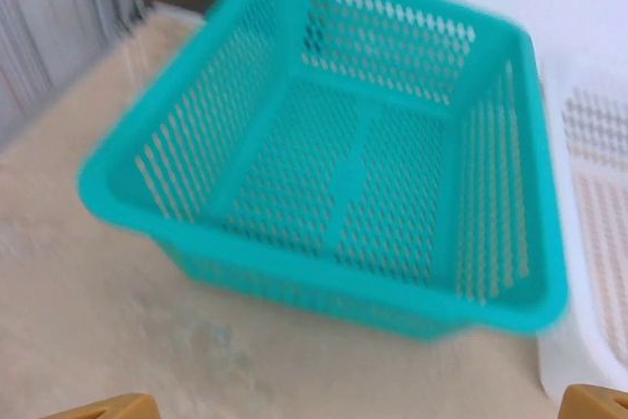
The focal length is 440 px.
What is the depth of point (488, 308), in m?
0.218
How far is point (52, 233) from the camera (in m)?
0.313
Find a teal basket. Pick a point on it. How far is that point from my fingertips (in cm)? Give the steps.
Where the fingertips would meet: pixel (355, 408), depth ≈ 9.4 cm
Teal basket: pixel (335, 156), depth ≈ 41.1 cm
Ahead = object depth - fingertip depth = 41.1 - 9.4 = 31.7 cm
Right of the fingertips ≈ -1.6 cm
Down from the fingertips ≈ -12.0 cm
Distance = sqrt(ahead^2 + right^2 + down^2) = sqrt(31.7^2 + (-1.6)^2 + (-12.0)^2) = 33.9 cm
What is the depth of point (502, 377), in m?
0.314
